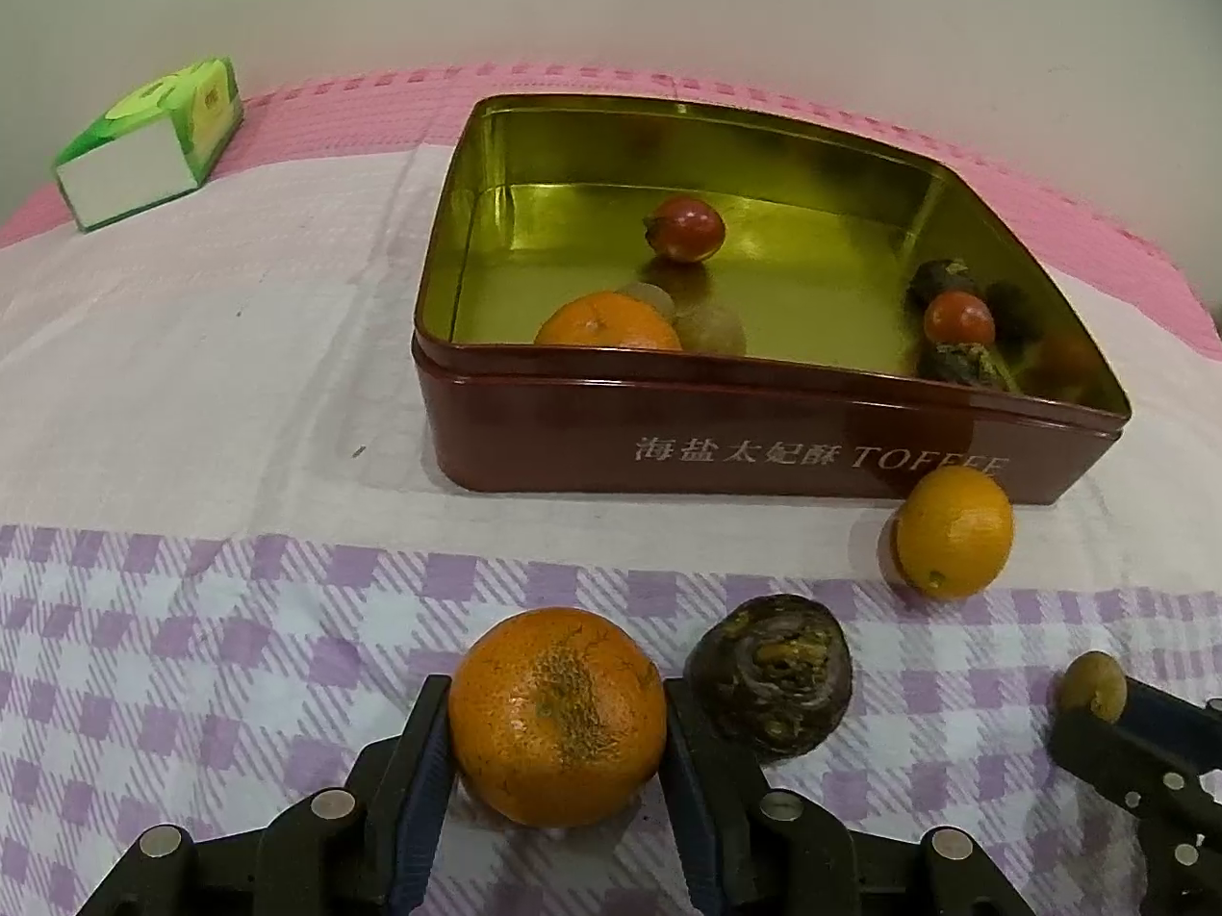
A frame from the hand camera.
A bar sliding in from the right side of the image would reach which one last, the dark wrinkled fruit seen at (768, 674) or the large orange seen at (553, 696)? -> the large orange
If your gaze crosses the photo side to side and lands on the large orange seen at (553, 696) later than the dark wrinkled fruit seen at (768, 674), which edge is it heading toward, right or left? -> left
